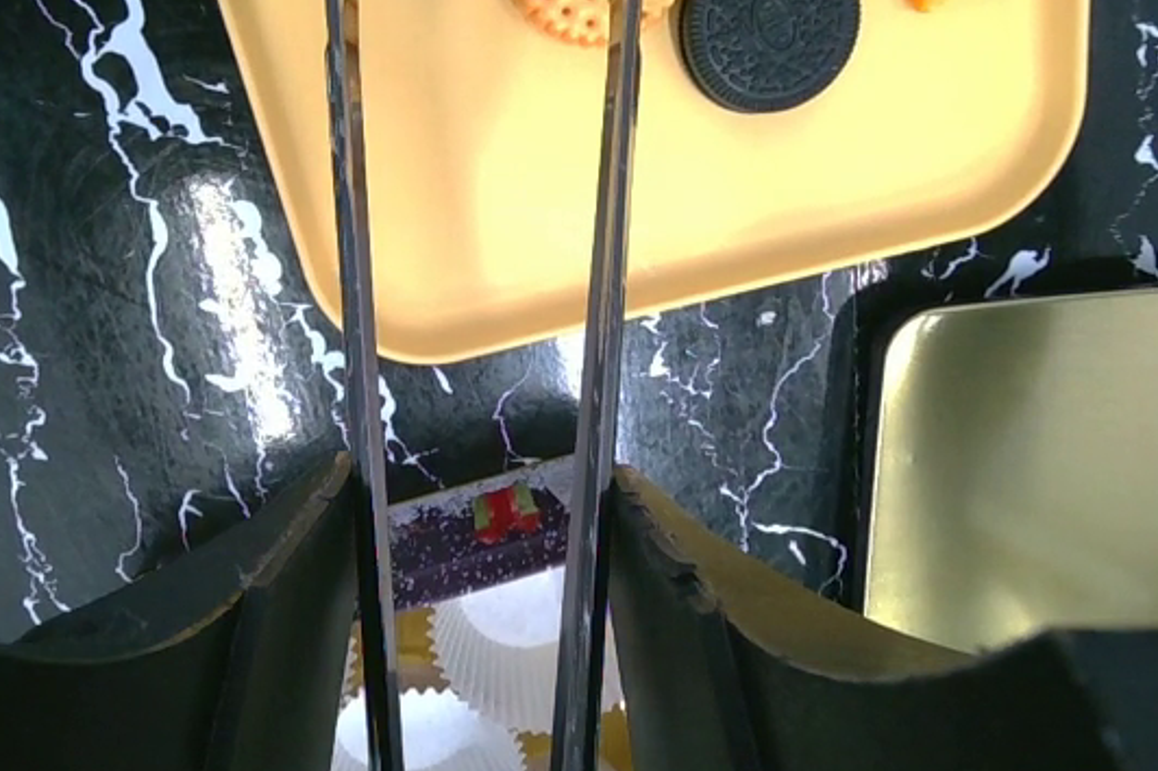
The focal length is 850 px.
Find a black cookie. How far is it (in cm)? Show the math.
Location: (769, 9)
Endpoints: (680, 21), (858, 21)
Apparent size = 858 − 680 = 178 px
Actual size ≈ 4.9 cm
Depth = focal length × actual size / apparent size = 850 × 4.9 / 178 = 23.4 cm
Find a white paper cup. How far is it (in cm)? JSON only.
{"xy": [495, 634], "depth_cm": 26.5}
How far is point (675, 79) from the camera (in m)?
0.232
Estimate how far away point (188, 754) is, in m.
0.063
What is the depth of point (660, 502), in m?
0.121
